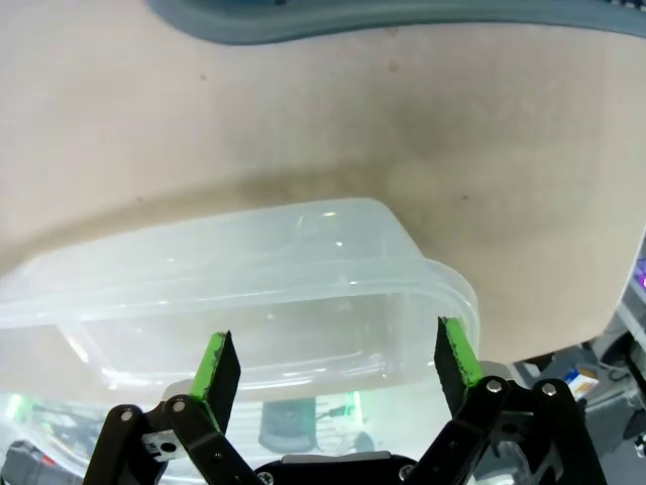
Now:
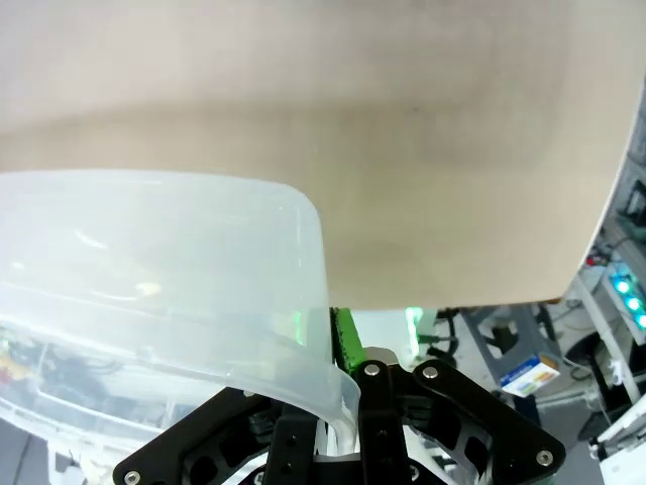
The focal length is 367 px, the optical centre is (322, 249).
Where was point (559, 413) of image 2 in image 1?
[602, 416]
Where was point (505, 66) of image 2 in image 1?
[546, 139]
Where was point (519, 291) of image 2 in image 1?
[565, 336]
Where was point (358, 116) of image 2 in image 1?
[412, 211]
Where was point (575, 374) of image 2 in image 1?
[613, 376]
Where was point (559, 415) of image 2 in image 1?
[602, 418]
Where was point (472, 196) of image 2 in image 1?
[521, 265]
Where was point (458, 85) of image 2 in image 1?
[505, 166]
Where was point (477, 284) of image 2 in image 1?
[527, 338]
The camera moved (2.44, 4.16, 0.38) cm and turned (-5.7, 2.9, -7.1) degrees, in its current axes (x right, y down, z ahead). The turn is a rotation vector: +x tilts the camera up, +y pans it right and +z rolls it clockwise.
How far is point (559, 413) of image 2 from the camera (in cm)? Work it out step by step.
Same point in image 1: (602, 416)
Lens distortion: too large to triangulate
Depth ~ 229.0 cm
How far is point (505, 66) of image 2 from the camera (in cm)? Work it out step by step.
Same point in image 1: (546, 139)
Lens distortion: too large to triangulate
Depth ~ 18.2 cm
